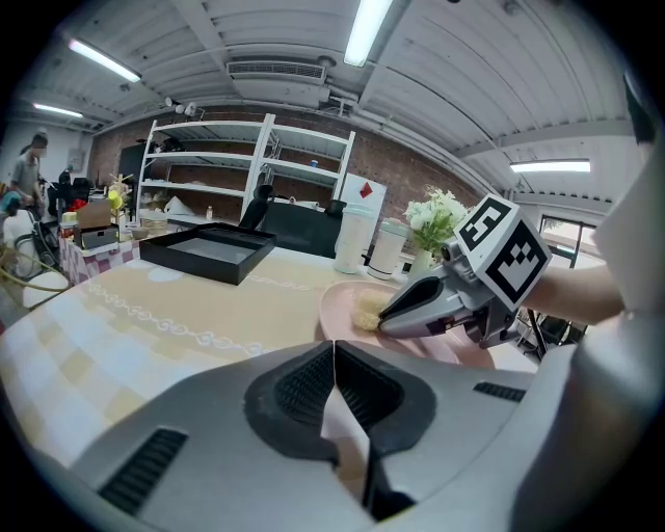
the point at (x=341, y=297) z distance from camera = 0.8 ft
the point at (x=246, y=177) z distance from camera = 6.4 ft
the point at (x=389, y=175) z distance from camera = 7.5 ft
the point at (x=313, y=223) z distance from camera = 4.3 ft
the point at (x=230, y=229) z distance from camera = 1.5 ft
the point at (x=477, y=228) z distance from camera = 0.4 ft
